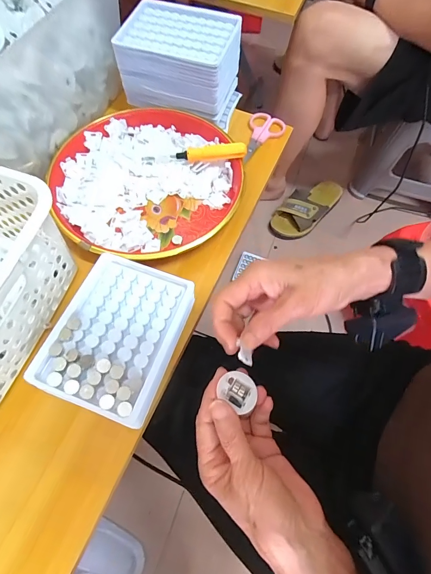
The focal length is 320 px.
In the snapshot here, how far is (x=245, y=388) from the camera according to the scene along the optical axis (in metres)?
0.267

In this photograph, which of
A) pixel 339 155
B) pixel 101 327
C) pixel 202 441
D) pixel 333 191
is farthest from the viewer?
pixel 339 155

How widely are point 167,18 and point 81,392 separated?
435 millimetres

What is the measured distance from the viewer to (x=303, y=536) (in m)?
0.214

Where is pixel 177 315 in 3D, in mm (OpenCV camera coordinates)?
(-34, 26, 297)

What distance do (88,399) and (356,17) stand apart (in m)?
0.753

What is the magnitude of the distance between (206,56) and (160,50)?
0.175ft

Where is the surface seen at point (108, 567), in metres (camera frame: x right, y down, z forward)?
(-0.198, 0.521, 0.614)

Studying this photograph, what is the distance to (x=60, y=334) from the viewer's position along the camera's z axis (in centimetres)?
27.6

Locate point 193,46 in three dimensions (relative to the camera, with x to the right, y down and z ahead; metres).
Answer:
(-0.025, -0.279, 0.370)

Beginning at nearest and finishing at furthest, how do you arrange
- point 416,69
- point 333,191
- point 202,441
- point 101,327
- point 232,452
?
point 232,452 → point 202,441 → point 101,327 → point 416,69 → point 333,191

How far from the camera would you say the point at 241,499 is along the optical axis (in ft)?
0.734

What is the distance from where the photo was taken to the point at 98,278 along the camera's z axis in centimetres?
30.9

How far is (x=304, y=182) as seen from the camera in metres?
1.175

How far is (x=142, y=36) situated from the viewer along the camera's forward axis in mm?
375

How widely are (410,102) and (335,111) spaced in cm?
35.6

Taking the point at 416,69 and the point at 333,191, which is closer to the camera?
the point at 416,69

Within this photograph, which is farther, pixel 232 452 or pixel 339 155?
pixel 339 155

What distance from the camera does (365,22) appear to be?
1.894 ft

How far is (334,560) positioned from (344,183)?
121.8 cm

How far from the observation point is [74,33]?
363mm

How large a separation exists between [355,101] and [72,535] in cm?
89.7
